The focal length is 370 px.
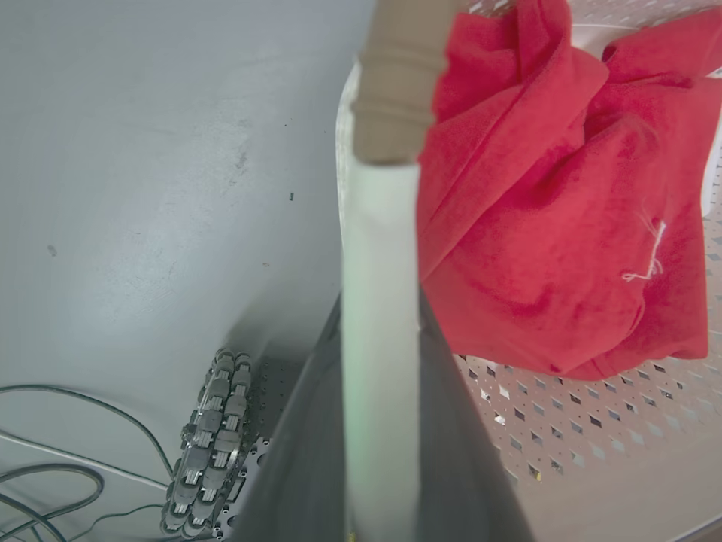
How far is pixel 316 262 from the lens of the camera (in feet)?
1.673

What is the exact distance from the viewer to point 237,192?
453 millimetres

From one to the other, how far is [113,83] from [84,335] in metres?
0.313

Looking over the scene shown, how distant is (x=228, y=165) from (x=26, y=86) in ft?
0.706

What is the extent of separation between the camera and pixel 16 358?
49.5 centimetres

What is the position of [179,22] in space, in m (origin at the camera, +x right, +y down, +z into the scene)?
(-0.191, -0.261, 0.385)

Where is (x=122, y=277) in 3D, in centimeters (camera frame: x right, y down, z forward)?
(-29.4, 0.7, 47.3)

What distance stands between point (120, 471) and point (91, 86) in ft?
1.799

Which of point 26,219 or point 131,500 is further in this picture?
point 131,500

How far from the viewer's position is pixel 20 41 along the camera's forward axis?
14.75 inches

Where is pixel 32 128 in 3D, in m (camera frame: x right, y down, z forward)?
(-0.355, -0.154, 0.405)

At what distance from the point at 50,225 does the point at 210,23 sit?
29.3cm

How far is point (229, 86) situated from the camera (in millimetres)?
406

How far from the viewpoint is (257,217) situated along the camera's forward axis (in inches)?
18.53

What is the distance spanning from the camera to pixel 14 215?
1.425 ft

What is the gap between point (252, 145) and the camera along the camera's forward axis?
0.433 m

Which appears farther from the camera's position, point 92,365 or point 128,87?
point 92,365

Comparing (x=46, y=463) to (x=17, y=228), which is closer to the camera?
(x=17, y=228)

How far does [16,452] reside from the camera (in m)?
0.548

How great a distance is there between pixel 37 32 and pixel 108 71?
7.5cm

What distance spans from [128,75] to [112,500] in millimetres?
635
